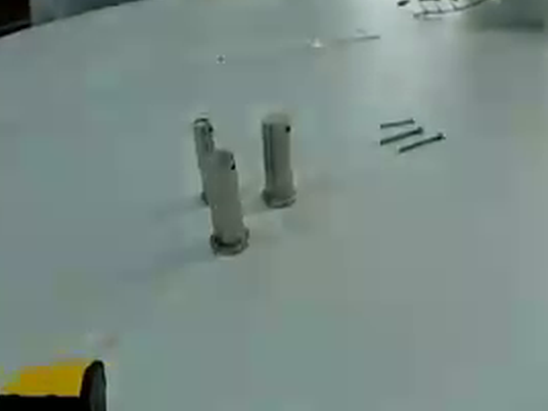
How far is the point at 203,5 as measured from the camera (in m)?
0.87

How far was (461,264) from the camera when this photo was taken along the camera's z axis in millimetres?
255

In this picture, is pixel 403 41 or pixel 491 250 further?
pixel 403 41

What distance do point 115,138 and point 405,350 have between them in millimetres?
332

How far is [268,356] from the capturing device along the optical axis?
21.7cm

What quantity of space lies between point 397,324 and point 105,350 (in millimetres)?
164

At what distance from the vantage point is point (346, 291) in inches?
9.74

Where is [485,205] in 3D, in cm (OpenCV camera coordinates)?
(15.8, 0.1, 29.8)

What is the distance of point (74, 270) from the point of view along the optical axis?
10.61 inches

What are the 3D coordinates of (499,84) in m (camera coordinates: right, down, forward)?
(0.282, -0.152, 0.478)

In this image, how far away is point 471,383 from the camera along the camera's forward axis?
0.624 ft

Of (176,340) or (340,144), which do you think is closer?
(176,340)

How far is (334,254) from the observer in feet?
0.89

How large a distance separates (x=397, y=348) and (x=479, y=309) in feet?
0.19

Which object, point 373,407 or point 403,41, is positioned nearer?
point 373,407

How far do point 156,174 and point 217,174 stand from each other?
12.6 centimetres

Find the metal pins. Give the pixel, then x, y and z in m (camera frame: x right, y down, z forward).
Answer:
(232, 183), at (-0.025, -0.013, 0.253)

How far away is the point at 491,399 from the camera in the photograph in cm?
18.1
